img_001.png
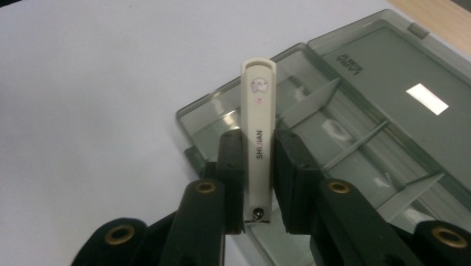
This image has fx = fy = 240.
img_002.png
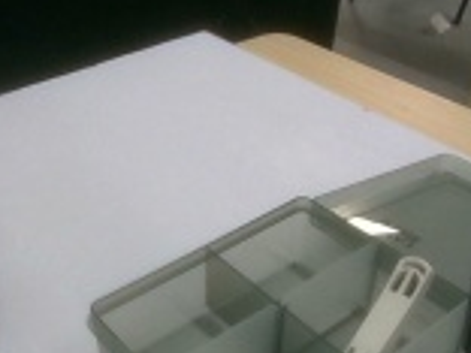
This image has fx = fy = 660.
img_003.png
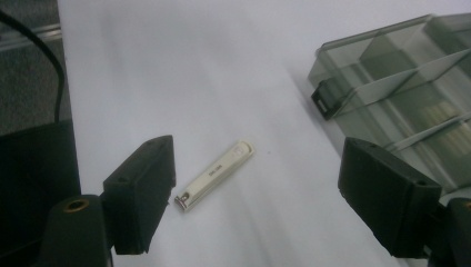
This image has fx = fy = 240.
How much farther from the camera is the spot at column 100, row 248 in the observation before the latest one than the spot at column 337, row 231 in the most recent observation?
7.4 inches
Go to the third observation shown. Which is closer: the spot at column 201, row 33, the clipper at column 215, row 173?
the clipper at column 215, row 173
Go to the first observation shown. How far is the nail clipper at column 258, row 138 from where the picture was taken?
3.4 inches
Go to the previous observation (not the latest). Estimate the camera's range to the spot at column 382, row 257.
12.3 inches
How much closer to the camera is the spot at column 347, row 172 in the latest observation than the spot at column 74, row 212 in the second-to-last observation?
11.7 inches
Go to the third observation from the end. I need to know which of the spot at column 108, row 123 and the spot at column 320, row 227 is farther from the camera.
the spot at column 108, row 123
